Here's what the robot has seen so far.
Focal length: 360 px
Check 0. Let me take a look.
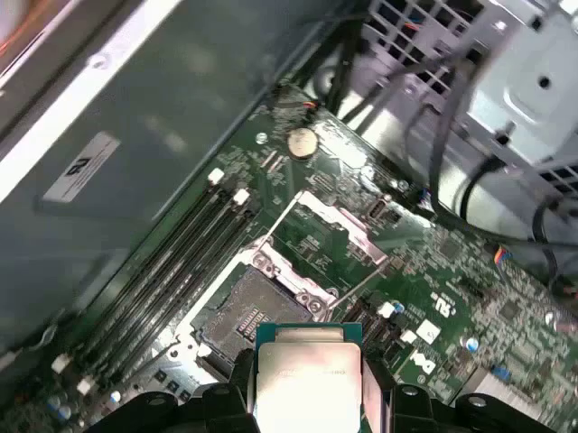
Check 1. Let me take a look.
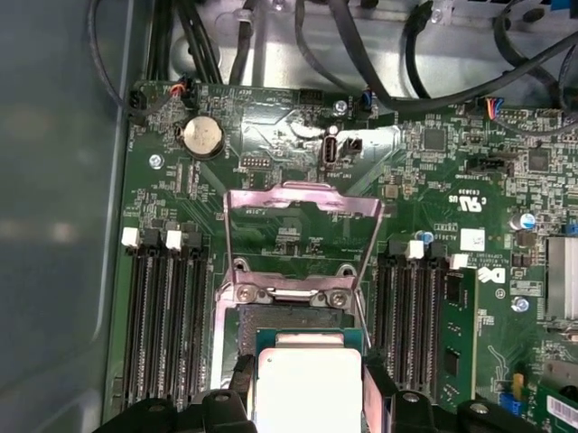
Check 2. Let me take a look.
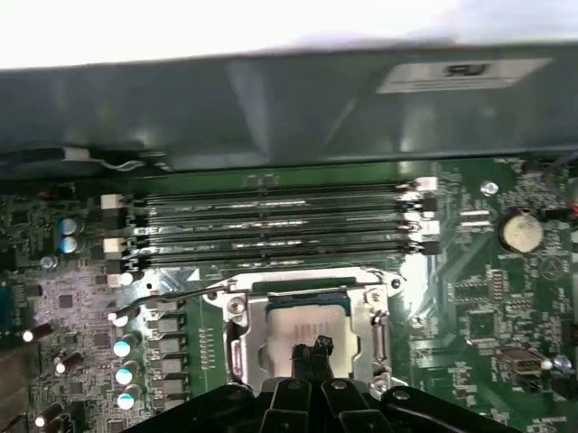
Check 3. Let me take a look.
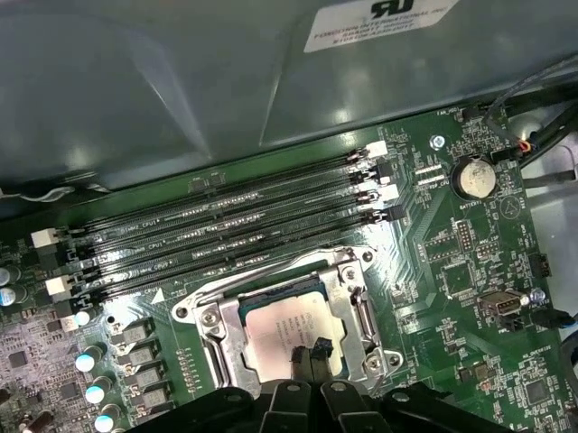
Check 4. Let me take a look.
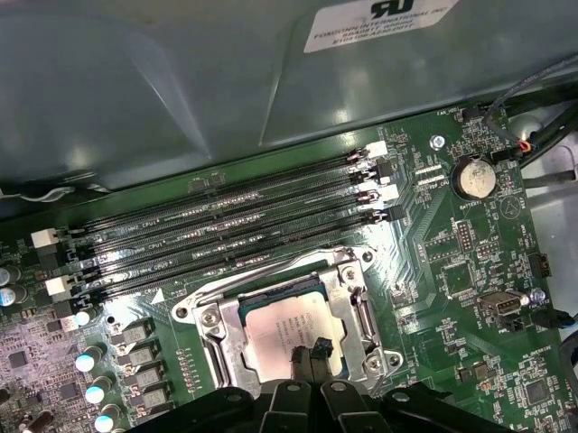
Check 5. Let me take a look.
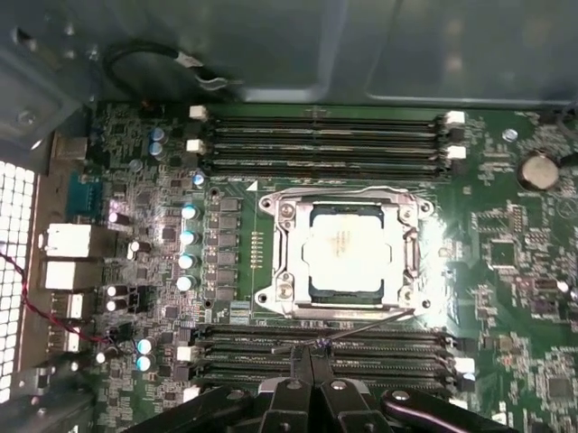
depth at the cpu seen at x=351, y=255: 20.4 centimeters
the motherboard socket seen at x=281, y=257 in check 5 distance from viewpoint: 21.0 centimeters
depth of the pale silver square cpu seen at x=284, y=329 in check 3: 16.9 centimeters
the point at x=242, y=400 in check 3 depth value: 9.7 centimeters
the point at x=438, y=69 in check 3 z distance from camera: 11.4 centimeters
